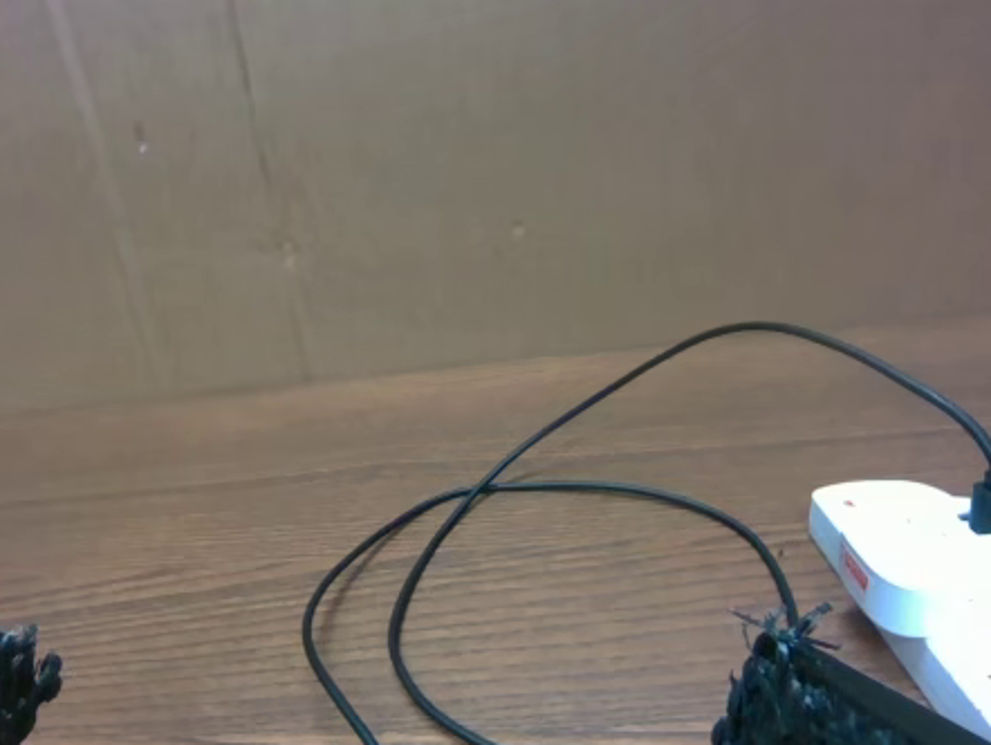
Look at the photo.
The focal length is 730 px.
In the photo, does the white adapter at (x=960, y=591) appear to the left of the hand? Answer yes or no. no
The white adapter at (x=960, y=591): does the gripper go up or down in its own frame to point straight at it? down
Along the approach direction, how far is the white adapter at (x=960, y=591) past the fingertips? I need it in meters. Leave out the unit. 0.138
